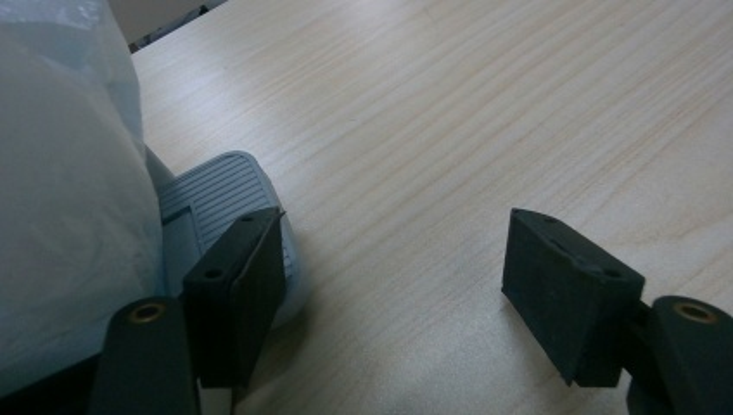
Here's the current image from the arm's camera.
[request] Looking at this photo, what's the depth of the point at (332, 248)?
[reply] about 14.2 centimeters
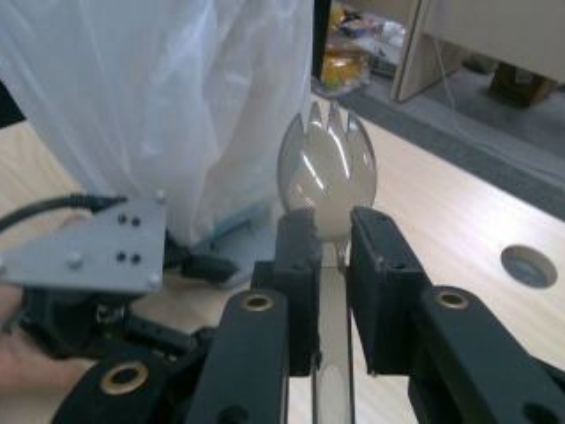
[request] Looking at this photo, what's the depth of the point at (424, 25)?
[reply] about 148.6 centimeters
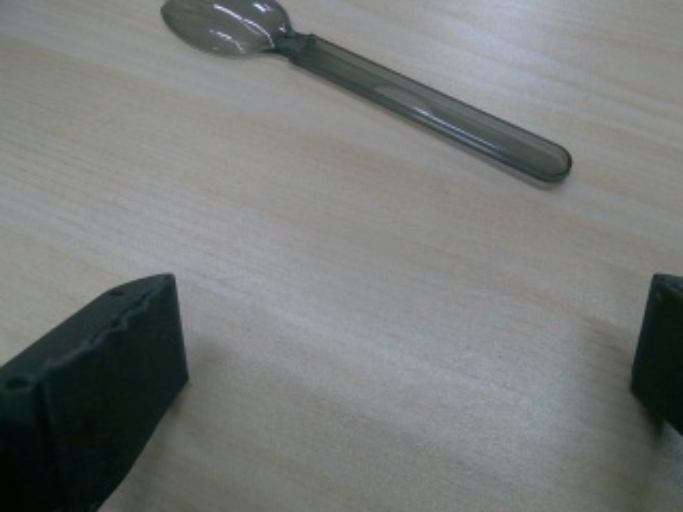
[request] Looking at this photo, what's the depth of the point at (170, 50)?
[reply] about 14.8 centimeters
